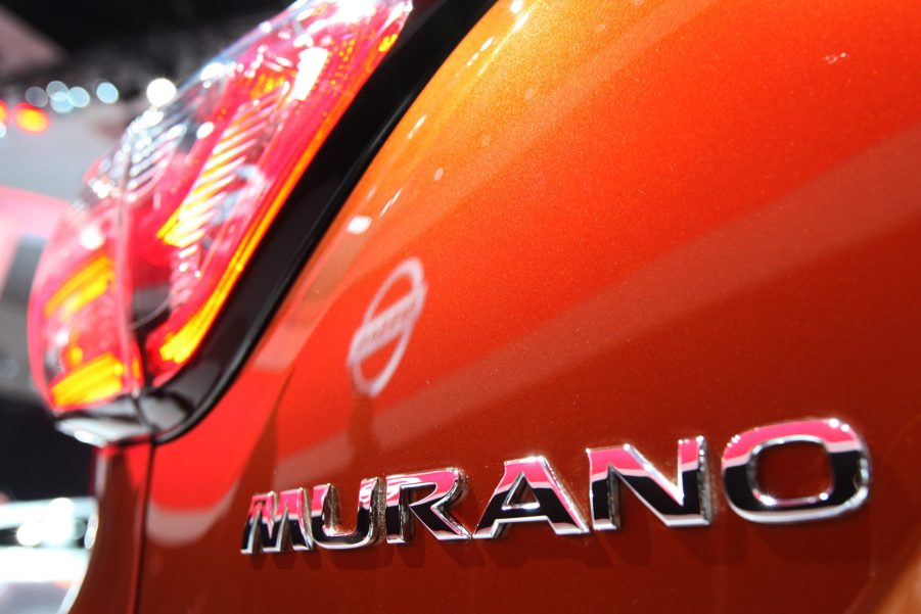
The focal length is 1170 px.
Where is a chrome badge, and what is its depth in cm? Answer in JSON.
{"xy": [553, 499], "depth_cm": 34.1}
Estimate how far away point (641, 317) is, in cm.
34.0
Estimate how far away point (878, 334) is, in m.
0.30
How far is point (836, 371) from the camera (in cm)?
30.6
